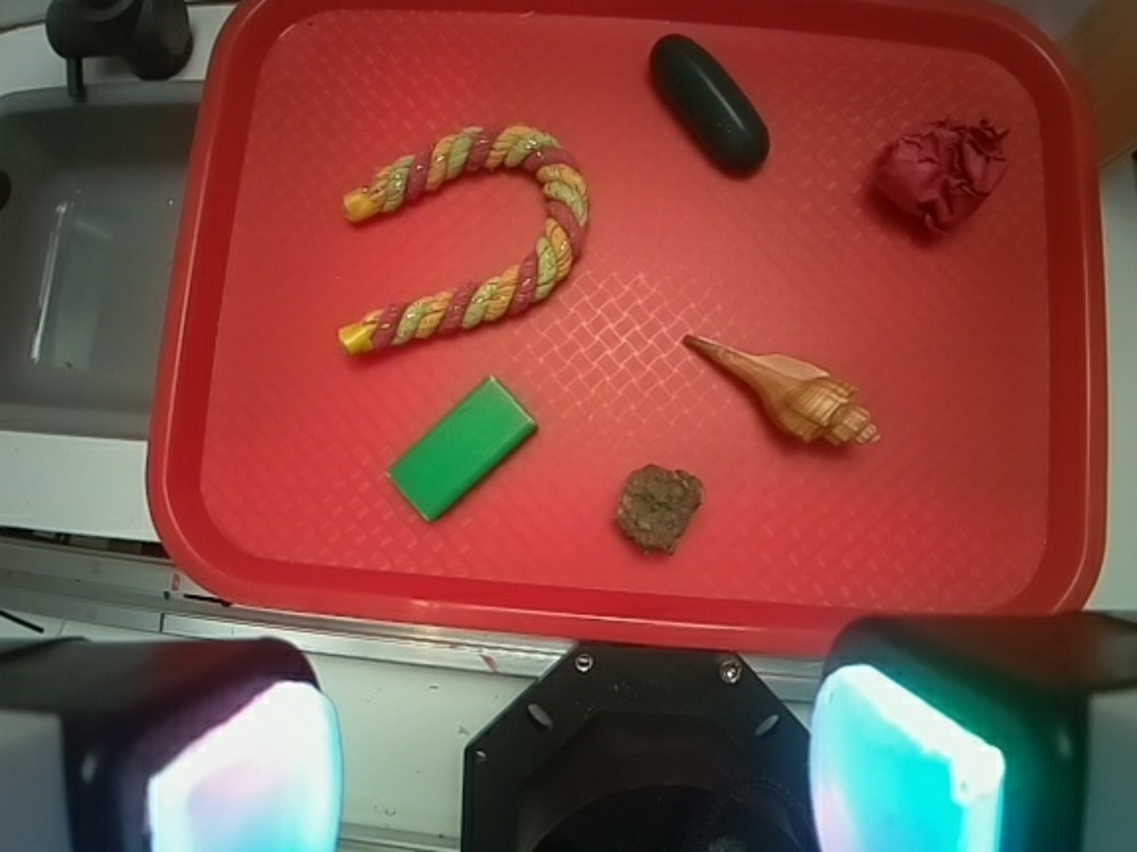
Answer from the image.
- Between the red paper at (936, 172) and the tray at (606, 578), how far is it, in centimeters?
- roughly 22.2cm
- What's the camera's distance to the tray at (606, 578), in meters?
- roughly 0.281m
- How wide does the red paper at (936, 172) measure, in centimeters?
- roughly 4.5cm
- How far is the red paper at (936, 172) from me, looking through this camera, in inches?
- roughly 10.4in
